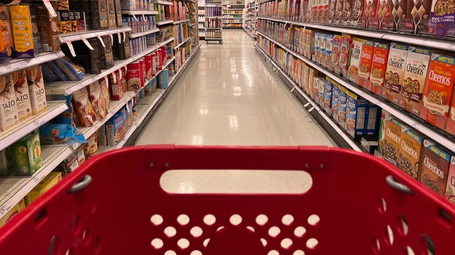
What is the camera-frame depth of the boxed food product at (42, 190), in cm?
208.4
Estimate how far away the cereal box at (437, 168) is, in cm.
207.0
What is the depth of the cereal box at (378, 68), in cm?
276.0
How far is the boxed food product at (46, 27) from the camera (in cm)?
202.5
